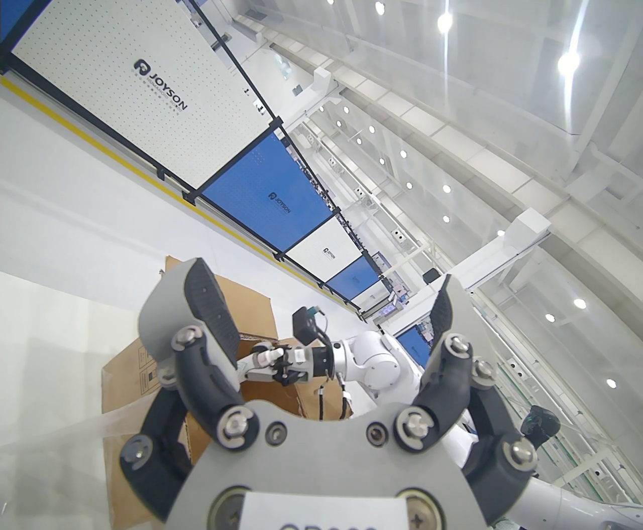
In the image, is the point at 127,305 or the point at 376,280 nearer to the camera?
the point at 127,305

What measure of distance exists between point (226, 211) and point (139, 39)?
1.488 metres

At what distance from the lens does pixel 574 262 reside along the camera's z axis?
6172 mm

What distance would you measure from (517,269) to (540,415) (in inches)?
328.54

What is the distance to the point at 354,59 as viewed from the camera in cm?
917.0

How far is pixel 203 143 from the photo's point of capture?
2.017 metres

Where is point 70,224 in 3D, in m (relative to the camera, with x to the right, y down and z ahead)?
(-1.248, -0.196, 1.083)

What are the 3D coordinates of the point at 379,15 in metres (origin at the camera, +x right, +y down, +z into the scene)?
(1.620, -8.006, 7.144)

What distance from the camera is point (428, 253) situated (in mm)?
8870

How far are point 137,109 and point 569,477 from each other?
1302.3 centimetres

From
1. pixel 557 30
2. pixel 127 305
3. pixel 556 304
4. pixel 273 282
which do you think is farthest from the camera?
pixel 556 304

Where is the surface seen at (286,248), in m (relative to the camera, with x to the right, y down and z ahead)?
(-0.594, -0.245, 3.463)

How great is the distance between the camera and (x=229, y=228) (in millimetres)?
2725

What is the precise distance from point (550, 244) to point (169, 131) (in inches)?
353.18

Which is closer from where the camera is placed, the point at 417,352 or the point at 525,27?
the point at 525,27

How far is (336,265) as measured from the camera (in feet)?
14.419

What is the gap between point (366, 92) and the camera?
9357mm

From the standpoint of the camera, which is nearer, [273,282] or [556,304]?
[273,282]

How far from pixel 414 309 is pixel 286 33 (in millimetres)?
12631

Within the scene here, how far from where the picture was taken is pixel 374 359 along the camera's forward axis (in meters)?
0.445

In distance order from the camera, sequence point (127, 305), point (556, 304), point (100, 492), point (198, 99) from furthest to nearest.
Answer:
point (556, 304)
point (198, 99)
point (127, 305)
point (100, 492)

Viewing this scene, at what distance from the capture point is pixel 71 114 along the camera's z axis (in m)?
1.509

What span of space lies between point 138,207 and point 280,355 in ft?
5.782
